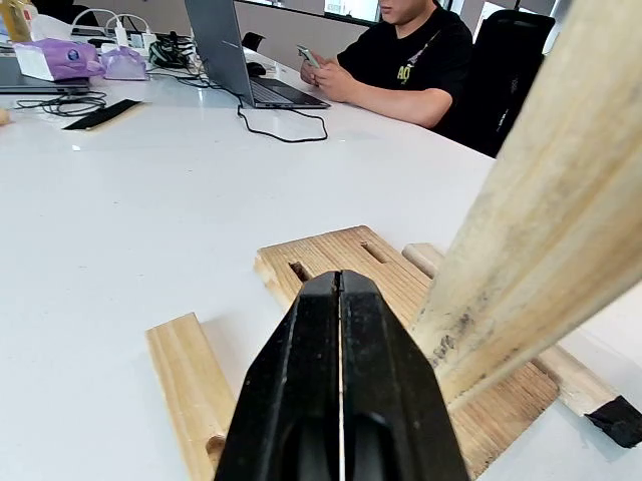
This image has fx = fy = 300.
The scene depth at the spot at pixel (258, 377) is 6 centimeters.
The scene depth at the spot at pixel (152, 124) is 56 centimeters.
The scene depth at the spot at pixel (174, 309) is 25 centimeters.
